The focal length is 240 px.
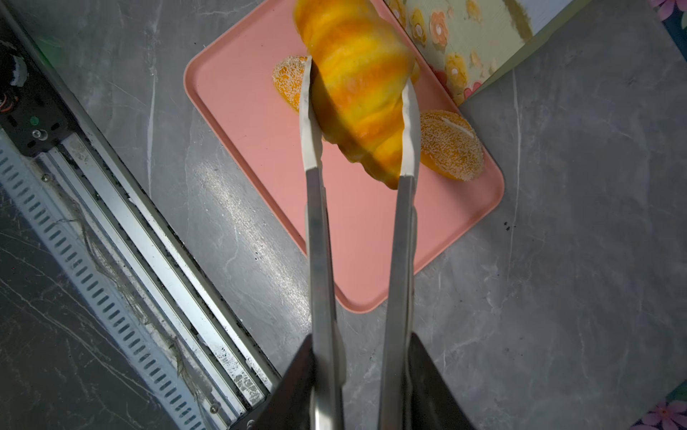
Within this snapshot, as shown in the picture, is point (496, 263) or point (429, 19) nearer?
point (429, 19)

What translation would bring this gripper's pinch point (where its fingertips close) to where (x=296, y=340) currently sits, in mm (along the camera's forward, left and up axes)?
(237, 86, -120)

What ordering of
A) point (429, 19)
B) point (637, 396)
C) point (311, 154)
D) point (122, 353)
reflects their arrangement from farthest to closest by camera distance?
1. point (637, 396)
2. point (122, 353)
3. point (429, 19)
4. point (311, 154)

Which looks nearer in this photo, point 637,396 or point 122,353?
point 122,353

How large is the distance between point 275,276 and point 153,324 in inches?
6.64

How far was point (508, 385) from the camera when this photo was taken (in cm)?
34.1

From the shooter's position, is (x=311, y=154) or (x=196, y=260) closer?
(x=311, y=154)

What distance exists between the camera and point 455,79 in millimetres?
296

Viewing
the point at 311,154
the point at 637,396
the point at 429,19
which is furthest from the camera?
the point at 637,396

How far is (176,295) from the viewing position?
32.3 centimetres

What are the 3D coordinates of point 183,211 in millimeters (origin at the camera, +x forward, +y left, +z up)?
(325, 238, -5)

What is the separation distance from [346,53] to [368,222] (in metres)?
0.231

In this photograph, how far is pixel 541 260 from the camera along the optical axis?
341 millimetres

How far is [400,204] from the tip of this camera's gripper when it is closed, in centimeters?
5.5

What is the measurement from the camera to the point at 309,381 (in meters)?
0.069

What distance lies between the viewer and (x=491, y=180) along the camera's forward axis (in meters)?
0.333

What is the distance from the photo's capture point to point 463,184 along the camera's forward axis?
332 millimetres

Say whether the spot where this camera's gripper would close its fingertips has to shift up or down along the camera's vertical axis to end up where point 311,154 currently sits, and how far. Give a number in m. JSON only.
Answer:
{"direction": "up", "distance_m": 0.073}

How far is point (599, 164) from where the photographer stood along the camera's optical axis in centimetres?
34.2

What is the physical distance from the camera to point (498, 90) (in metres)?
0.336

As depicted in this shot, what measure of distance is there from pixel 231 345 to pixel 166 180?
0.746 ft

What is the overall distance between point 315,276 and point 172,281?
34.5 centimetres

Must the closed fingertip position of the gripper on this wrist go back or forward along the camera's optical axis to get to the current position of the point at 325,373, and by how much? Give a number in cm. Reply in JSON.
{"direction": "back", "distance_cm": 2.2}

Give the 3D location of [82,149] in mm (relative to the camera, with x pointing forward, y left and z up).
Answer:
(317, 366, 72)

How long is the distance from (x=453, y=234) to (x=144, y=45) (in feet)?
1.568

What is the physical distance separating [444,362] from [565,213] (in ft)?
0.853

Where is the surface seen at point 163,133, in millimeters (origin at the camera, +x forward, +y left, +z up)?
(322, 263, 94)
